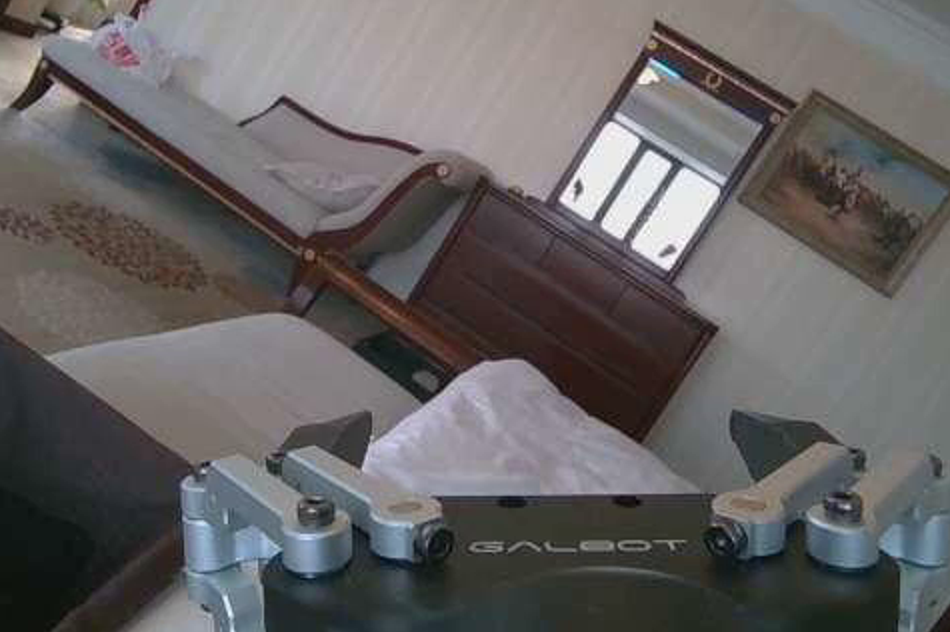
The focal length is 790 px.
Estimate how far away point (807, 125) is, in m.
3.452
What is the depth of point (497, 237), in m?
3.240
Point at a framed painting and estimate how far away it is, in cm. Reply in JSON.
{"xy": [839, 185], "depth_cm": 343.2}
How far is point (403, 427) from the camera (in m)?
1.148
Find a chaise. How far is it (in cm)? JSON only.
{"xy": [225, 157], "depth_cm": 316.3}
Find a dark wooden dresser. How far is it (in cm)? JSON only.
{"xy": [519, 285], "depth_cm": 322.6}
